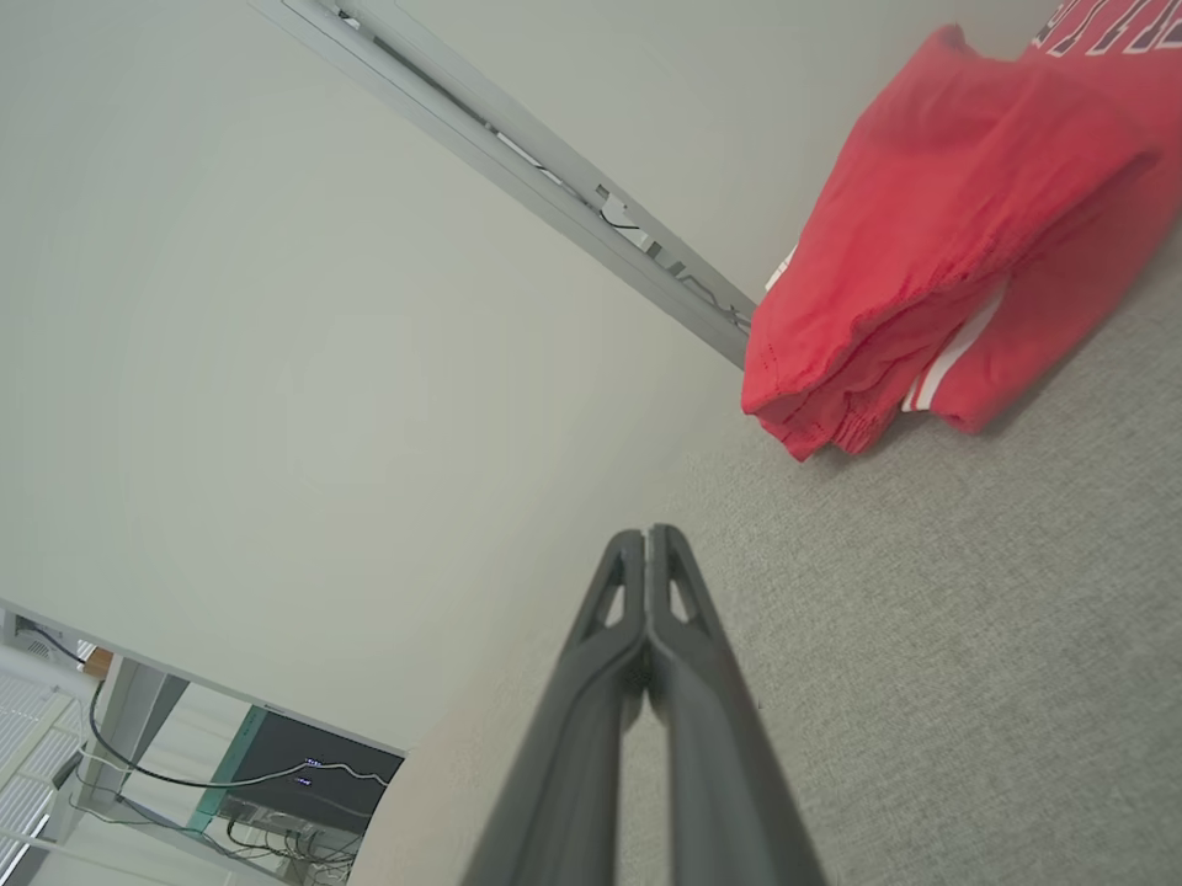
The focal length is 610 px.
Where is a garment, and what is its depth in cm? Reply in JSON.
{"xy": [954, 278], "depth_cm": 18.1}
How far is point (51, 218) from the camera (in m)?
0.62
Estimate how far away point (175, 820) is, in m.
1.44
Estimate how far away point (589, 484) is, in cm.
80.8
